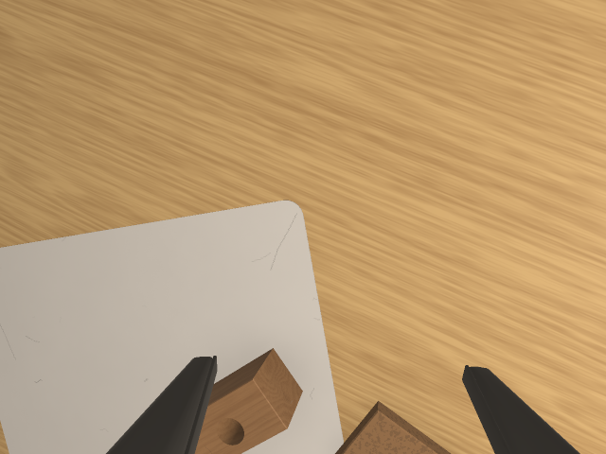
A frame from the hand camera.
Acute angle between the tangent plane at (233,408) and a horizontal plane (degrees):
0 degrees
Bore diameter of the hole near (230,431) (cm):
2 cm
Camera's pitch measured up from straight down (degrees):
15 degrees
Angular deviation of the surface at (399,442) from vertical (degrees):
90 degrees
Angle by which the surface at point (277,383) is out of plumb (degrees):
0 degrees
